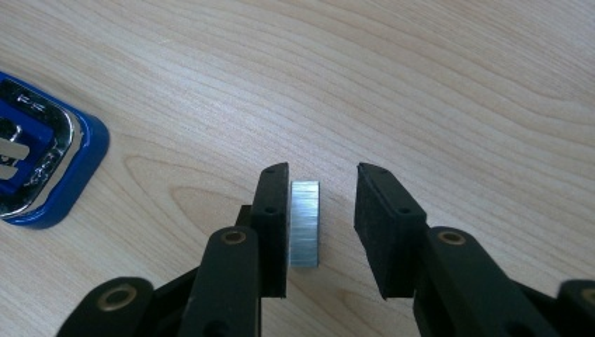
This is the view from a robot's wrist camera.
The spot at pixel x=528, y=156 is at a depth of 13.6 cm.
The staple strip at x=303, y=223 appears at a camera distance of 12.7 cm.
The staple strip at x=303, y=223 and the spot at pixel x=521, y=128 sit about 10.9 cm from each other.
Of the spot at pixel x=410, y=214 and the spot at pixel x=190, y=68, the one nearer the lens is the spot at pixel x=410, y=214.
